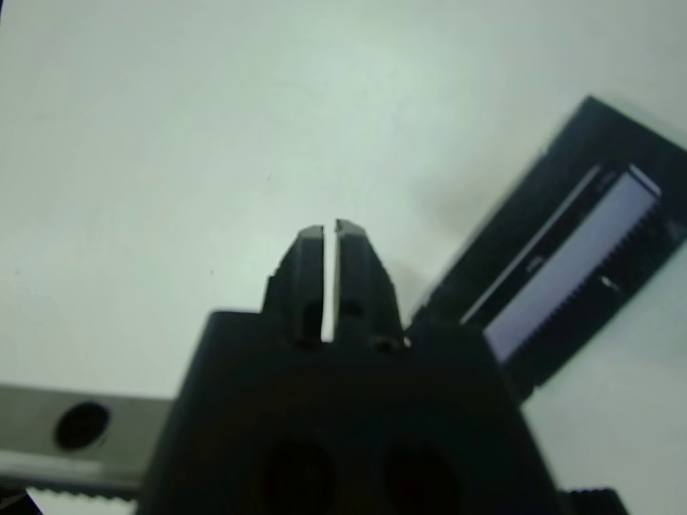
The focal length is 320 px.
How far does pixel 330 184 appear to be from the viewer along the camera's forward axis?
0.174 m

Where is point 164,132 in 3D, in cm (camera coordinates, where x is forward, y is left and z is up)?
(21.7, 11.0, 8.7)

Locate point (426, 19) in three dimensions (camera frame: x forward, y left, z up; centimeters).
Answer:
(14.6, -4.7, 11.1)

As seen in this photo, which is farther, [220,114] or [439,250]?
[220,114]

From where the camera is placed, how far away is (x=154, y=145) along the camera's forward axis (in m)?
0.223

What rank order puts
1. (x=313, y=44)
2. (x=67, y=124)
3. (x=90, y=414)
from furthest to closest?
1. (x=67, y=124)
2. (x=313, y=44)
3. (x=90, y=414)

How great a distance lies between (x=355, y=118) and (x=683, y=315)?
0.539ft

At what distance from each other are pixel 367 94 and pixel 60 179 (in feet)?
0.896

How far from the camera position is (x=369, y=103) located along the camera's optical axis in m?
0.161

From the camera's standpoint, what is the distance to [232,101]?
19.3 cm

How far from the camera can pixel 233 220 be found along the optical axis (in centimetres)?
20.3

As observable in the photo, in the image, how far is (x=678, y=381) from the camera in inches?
4.82

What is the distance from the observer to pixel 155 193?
0.228 meters

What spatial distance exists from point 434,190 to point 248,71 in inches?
5.07

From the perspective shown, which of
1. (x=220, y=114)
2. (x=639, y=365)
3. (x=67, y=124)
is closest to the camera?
(x=639, y=365)

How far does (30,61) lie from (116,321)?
9.65 inches

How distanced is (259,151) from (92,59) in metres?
0.170

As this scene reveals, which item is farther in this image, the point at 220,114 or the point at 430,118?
the point at 220,114

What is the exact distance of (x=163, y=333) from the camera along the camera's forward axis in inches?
9.49

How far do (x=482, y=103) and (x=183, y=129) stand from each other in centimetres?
18.0

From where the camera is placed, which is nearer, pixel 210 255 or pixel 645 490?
pixel 645 490

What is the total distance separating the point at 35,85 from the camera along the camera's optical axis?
0.890 feet

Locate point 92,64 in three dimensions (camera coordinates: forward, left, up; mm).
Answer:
(238, 177, 149)
